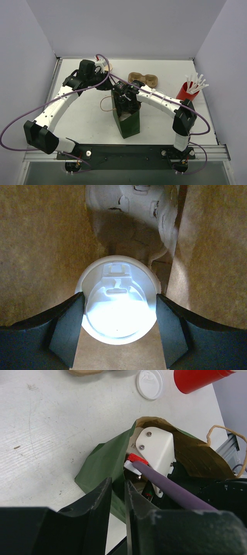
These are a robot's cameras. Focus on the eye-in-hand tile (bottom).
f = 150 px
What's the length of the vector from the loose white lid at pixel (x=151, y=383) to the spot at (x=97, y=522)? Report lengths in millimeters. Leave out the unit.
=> 473
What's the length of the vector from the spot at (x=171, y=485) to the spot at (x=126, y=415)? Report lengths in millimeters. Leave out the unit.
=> 355
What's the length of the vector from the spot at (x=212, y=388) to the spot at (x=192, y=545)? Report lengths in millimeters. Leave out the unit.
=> 755
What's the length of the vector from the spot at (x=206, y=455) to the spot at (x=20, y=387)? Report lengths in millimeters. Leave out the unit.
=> 367
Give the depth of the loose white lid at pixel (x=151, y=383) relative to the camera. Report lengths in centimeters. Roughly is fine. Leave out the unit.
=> 45
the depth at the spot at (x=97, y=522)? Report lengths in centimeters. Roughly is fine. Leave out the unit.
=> 7
